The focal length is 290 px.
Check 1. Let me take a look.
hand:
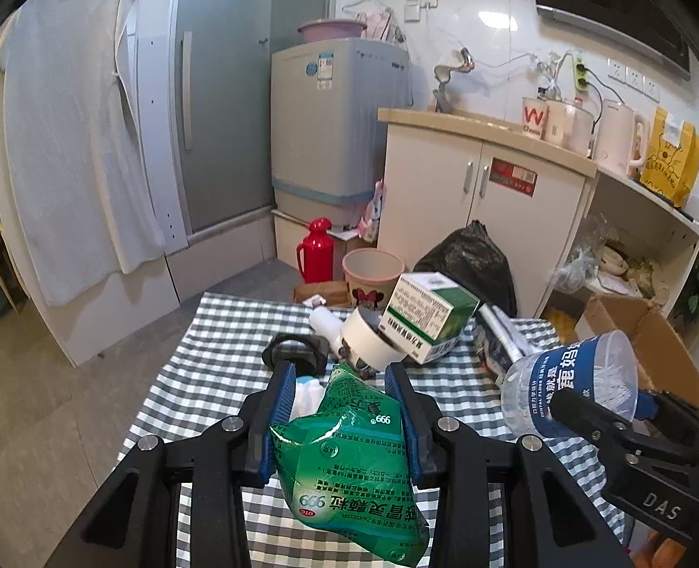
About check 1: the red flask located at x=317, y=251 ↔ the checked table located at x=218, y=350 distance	30.1 in
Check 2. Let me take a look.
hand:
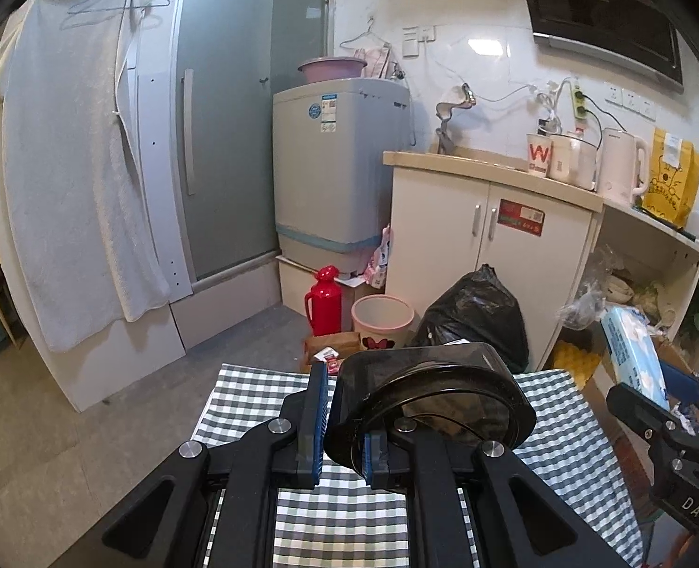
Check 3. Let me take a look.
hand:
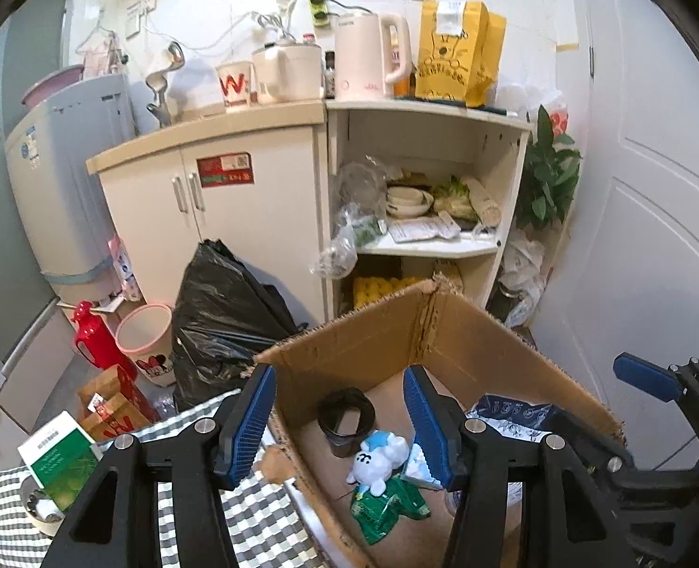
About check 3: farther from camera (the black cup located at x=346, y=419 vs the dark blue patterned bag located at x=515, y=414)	the black cup
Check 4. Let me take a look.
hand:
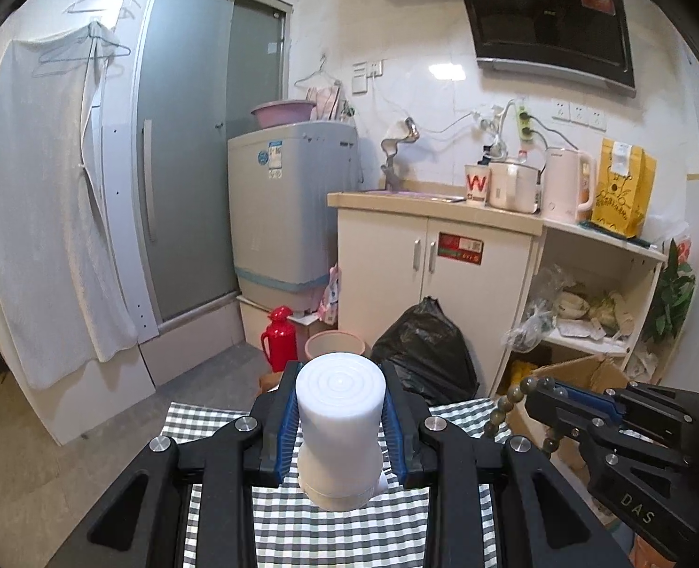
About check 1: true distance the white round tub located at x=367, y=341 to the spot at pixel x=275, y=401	8.5 in
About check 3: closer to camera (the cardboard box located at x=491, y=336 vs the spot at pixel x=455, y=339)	the cardboard box located at x=491, y=336
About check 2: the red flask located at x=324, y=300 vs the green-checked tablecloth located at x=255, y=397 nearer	the green-checked tablecloth
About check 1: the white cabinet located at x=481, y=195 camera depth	32.0 in
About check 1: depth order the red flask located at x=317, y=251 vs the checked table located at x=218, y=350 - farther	the red flask
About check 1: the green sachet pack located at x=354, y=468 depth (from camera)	2.7 in
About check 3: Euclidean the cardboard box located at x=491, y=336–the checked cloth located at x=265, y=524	11.3 in
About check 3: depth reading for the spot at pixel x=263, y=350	27.6 in
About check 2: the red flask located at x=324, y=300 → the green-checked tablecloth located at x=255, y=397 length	28.3 in
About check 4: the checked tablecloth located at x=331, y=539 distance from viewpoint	9.3 in
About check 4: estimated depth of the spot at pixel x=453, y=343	32.4 in
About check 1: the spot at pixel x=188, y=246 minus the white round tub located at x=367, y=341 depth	32.3 in
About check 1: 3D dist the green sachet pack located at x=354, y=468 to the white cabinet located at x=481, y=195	36.0 in
